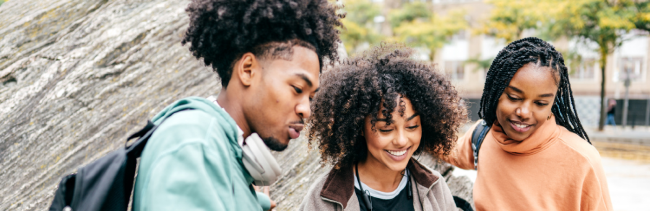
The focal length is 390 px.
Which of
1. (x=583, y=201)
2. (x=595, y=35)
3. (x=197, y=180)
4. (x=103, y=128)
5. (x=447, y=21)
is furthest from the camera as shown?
(x=447, y=21)

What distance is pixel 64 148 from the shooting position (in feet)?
9.85

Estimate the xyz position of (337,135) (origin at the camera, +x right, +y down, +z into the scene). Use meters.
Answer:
(0.08, 0.18, 2.39)

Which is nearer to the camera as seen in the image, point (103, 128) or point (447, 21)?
point (103, 128)

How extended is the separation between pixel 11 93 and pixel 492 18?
1969cm

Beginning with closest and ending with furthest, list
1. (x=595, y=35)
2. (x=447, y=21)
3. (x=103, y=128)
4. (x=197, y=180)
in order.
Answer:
1. (x=197, y=180)
2. (x=103, y=128)
3. (x=595, y=35)
4. (x=447, y=21)

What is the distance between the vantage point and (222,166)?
3.88ft

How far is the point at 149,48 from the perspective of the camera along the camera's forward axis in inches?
134

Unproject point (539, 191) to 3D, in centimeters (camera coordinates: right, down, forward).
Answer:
(125, 50, 227)

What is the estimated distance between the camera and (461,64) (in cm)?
2584

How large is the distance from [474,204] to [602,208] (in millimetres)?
736

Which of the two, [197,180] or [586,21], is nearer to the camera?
[197,180]

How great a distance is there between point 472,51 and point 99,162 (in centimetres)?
2911

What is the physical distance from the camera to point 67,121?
3061mm

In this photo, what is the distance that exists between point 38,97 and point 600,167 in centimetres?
388

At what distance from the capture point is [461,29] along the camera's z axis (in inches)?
925

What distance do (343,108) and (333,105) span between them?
6 cm

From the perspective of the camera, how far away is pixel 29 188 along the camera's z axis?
9.32 ft

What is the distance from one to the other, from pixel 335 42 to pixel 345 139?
2.38 ft

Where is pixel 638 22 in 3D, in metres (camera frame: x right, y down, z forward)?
(10.70, -2.83, 13.30)

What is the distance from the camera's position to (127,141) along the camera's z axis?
4.02 feet

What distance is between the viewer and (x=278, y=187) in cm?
327

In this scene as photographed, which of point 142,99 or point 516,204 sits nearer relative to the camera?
point 516,204
